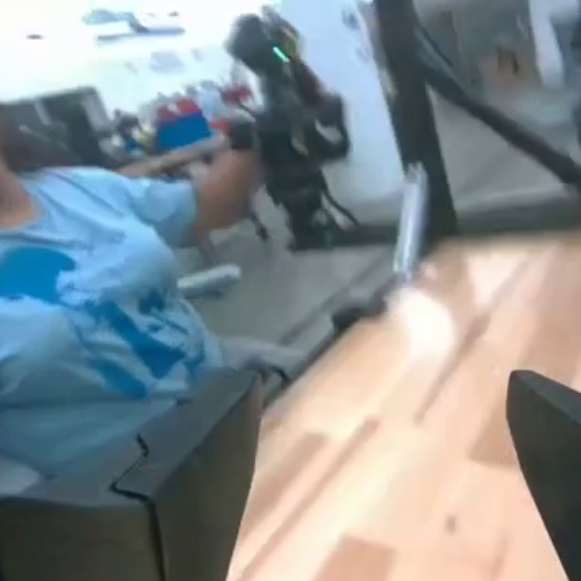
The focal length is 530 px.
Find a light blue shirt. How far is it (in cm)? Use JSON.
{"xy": [23, 329], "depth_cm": 65.3}
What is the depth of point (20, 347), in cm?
64.7
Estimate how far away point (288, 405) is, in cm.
46.2
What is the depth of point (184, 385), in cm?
77.4
